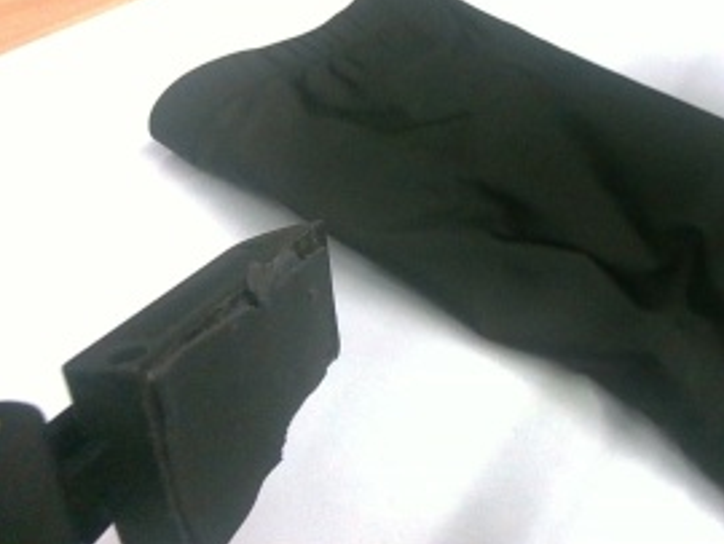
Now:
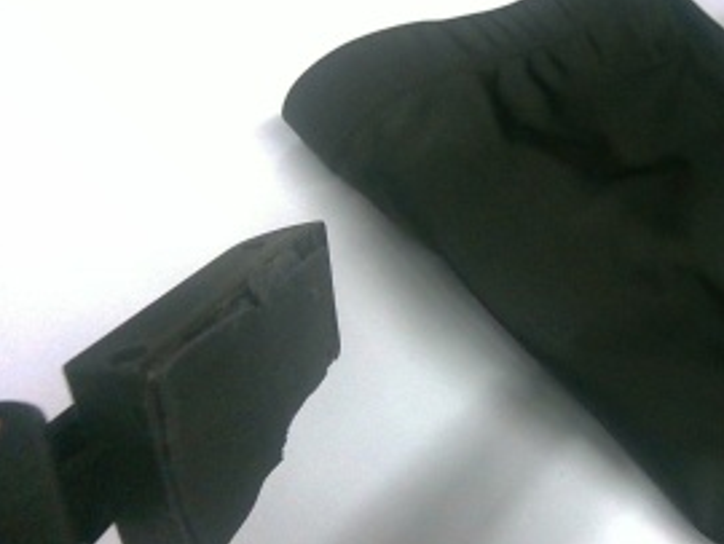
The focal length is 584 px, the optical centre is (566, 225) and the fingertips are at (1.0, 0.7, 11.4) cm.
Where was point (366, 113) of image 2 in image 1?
[205, 118]
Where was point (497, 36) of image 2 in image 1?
[303, 51]
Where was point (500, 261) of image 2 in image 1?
[324, 198]
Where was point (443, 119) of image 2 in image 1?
[263, 111]
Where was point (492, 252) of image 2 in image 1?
[317, 193]
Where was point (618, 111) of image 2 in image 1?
[408, 87]
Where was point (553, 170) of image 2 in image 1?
[358, 133]
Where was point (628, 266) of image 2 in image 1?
[422, 184]
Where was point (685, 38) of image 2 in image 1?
[460, 29]
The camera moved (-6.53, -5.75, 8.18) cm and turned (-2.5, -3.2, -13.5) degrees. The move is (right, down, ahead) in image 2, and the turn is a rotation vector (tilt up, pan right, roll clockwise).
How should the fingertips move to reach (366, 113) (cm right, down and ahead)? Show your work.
Same point in image 1: (205, 118)
Lens distortion: small
Corrected for the turn = (205, 118) rotated by (2.5, 3.2, 13.5) degrees = (281, 19)
Shift in y = 19 − 113 = -94 px
Pixels from centre = 19 − 225 = -206 px
Depth = (focal length × move down − pixels from centre × move ahead) / shift = (584 × (-5.75) − (-206) × 8.18) / (-94) = (-3358 − (-1685.08)) / (-94) = -1672.92 / (-94) = 17.8 cm
Right of the camera = (x − centre x) × depth / focal length = (366 − 566) × 17.8 / 584 = -6.1 cm
Down from the camera = (y − centre y) × depth / focal length = (113 − 225) × 17.8 / 584 = -3.4 cm
From the fingertips = (right, down, depth) − fingertips = (-6.1, -3.4, 17.8) − (1.0, 0.7, 11.4) = (-7.1, -4.1, 6.4) cm
Between the fingers? no
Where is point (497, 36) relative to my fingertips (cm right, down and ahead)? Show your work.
Same point in image 1: (303, 51)
Lens distortion: small
Corrected for the turn = (303, 51) rotated by (2.5, 3.2, 13.5) degrees = (387, -26)
Shift in x = 387 − 497 = -110 px
Pixels from centre = 387 − 566 = -179 px
Depth = (focal length × move right − pixels from centre × move ahead) / shift = (584 × (-6.53) − (-179) × 8.18) / (-110) = (-3813.52 − (-1464.22)) / (-110) = -2349.3 / (-110) = 21.4 cm
Right of the camera = (x − centre x) × depth / focal length = (497 − 566) × 21.4 / 584 = -2.5 cm
Down from the camera = (y − centre y) × depth / focal length = (36 − 225) × 21.4 / 584 = -6.9 cm
From the fingertips = (right, down, depth) − fingertips = (-2.5, -6.9, 21.4) − (1.0, 0.7, 11.4) = (-3.5, -7.6, 10.0) cm
Between the fingers? no
